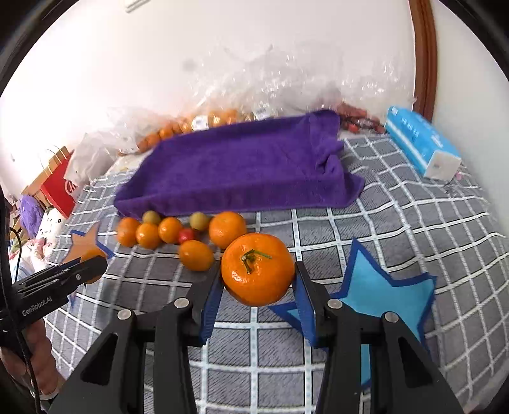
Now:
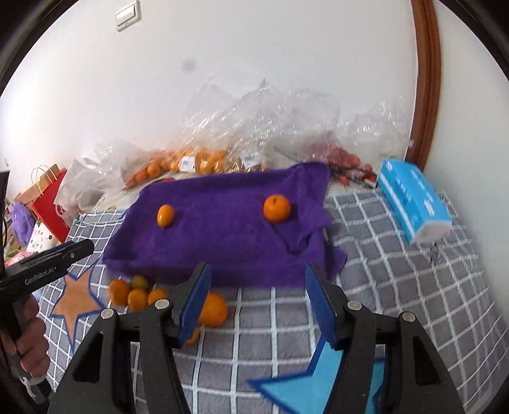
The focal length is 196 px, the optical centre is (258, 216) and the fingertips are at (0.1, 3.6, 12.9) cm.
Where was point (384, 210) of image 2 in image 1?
[394, 149]
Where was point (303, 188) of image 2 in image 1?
[315, 126]
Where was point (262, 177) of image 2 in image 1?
[275, 123]
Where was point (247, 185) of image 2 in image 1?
[260, 131]
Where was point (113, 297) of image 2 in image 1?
[121, 235]
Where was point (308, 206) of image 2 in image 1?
[322, 137]
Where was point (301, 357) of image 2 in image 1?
[331, 277]
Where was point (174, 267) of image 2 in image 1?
[189, 196]
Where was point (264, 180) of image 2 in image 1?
[277, 126]
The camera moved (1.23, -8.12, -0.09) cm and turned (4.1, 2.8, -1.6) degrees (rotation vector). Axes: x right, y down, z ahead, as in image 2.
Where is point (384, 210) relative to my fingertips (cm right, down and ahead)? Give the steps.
Same point in image 1: (394, 149)
Lens distortion: too large to triangulate
Depth: about 28.6 cm
Right of the camera: about 21.5 cm
Down from the camera: about -1.0 cm
Offset = (right, down, depth) - fingertips = (21.5, -1.0, 28.6) - (0.1, 3.6, 12.9) = (21.4, -4.6, 15.7) cm
Between the fingers? no
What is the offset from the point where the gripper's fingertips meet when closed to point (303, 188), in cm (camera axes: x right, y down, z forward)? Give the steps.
Same point in image 1: (315, 126)
Lens distortion: too large to triangulate
Depth: about 31.7 cm
Right of the camera: about 7.4 cm
Down from the camera: about -4.7 cm
Offset = (right, down, depth) - fingertips = (7.4, -4.7, 31.7) - (0.1, 3.6, 12.9) = (7.3, -8.3, 18.8) cm
Between the fingers? no
